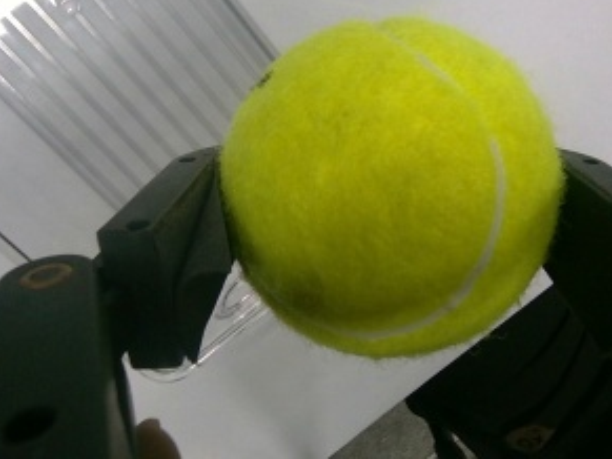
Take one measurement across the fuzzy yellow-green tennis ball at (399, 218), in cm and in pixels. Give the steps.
Physical span ≈ 5.4 cm
Opposite edges: (364, 21), (423, 353)
Span in the image = √((423 - 364)² + (353 - 21)²) = 337 px
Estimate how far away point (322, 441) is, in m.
0.255
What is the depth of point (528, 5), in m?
0.220
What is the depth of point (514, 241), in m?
0.067
